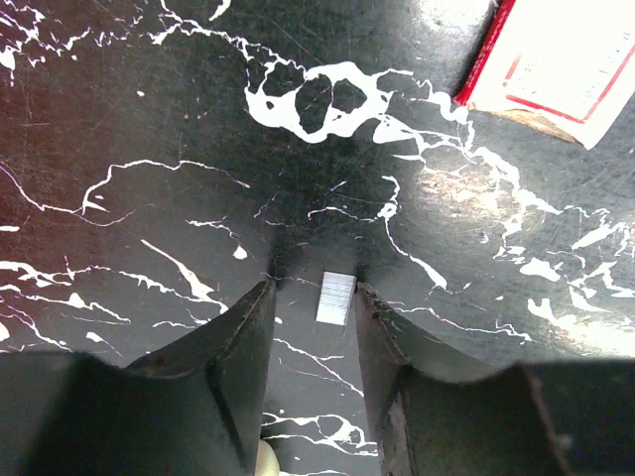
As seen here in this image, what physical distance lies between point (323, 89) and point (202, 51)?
1.49 inches

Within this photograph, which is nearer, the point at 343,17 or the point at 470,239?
the point at 343,17

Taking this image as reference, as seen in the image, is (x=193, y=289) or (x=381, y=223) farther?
(x=193, y=289)

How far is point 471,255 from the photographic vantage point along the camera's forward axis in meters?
0.14

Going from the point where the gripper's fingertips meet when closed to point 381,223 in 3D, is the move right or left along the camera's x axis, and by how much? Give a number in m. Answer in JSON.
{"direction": "right", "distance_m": 0.024}

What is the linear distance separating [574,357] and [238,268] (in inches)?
5.61

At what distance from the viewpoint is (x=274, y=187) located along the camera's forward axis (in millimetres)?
134

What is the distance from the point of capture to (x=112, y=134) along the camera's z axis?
130 millimetres

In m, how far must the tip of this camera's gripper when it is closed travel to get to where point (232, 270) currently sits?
0.03

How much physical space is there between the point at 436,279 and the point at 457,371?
0.08 meters

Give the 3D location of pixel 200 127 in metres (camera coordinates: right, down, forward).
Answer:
(-0.039, -0.037, 0.126)

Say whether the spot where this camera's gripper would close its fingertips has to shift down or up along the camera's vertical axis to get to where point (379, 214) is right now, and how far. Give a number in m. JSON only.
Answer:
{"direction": "up", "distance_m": 0.029}

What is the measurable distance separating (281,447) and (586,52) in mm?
213

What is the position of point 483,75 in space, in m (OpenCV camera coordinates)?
(0.044, -0.044, 0.102)

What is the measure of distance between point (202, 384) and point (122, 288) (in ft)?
0.40

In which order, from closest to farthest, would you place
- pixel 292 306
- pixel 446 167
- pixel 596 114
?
1. pixel 596 114
2. pixel 446 167
3. pixel 292 306

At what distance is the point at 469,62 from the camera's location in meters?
0.11

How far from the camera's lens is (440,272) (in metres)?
0.14

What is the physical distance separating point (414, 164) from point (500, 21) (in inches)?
1.75

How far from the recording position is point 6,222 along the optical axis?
0.501 feet

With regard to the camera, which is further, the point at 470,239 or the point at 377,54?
the point at 470,239

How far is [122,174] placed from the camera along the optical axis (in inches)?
5.40

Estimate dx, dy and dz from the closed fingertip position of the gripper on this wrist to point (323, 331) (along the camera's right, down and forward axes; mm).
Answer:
(4, 19, 15)

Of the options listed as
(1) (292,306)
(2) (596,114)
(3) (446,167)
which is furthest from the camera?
(1) (292,306)

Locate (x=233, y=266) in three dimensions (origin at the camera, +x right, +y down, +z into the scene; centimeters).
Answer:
(-3.3, 1.0, 15.2)

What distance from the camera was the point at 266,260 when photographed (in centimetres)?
14.9

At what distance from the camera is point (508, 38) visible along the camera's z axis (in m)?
0.10
